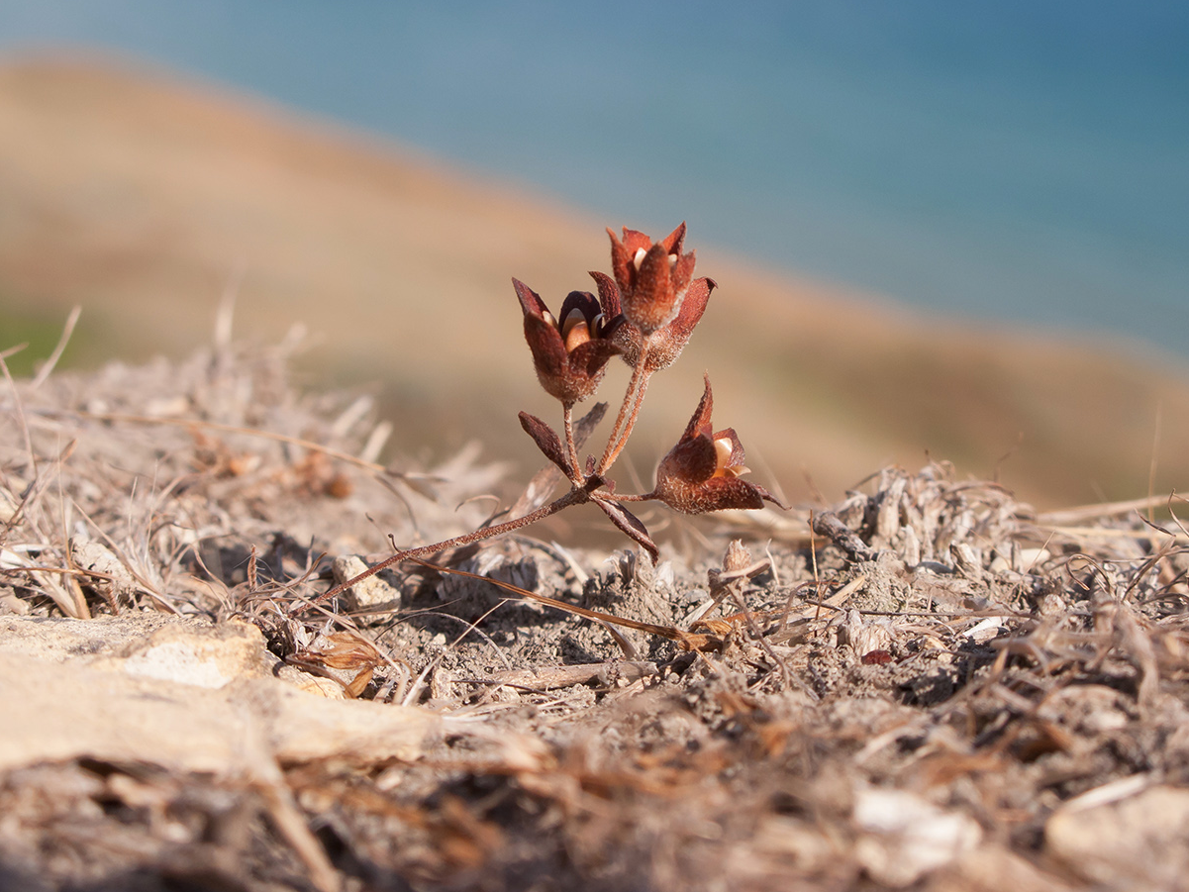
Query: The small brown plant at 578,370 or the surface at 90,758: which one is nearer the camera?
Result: the surface at 90,758
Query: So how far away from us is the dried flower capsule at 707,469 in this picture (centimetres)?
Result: 11 cm
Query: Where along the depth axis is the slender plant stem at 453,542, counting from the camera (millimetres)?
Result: 117 mm
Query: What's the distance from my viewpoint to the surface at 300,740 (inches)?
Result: 4 in
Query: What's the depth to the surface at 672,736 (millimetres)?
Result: 102 mm
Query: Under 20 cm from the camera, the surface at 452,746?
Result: yes
